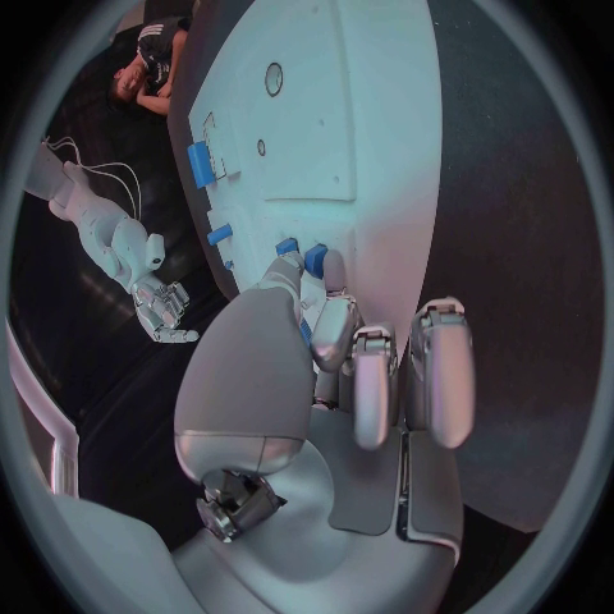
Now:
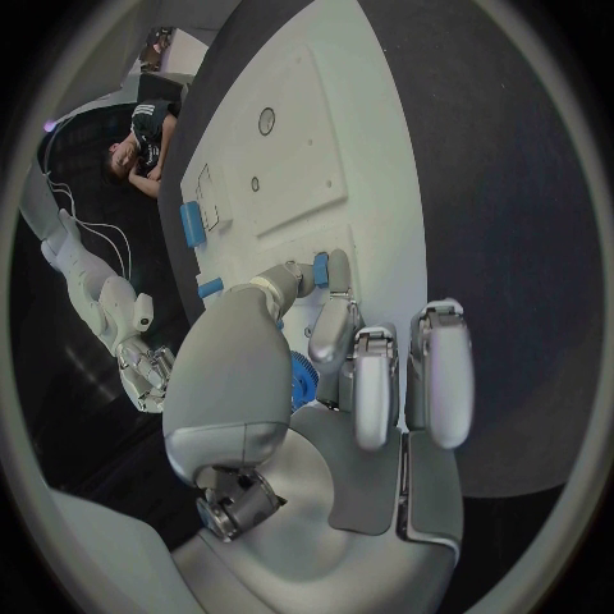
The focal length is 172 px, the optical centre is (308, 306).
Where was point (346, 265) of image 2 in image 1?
[342, 267]
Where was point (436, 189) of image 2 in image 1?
[453, 232]
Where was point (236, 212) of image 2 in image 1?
[243, 167]
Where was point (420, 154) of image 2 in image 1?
[447, 184]
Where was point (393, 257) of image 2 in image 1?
[390, 275]
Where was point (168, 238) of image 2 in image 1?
[179, 165]
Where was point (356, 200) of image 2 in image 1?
[364, 202]
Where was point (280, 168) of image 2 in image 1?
[287, 141]
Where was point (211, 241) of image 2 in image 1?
[221, 184]
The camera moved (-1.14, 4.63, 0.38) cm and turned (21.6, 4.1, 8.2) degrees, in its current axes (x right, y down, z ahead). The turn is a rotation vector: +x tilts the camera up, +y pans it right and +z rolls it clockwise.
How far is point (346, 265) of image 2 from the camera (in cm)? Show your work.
Match in image 1: (342, 267)
Lens distortion: too large to triangulate
Depth by eye ≈ 12.3 cm
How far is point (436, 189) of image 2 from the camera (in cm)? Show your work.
Match in image 1: (453, 232)
Lens distortion: too large to triangulate
Depth by eye ≈ 8.2 cm
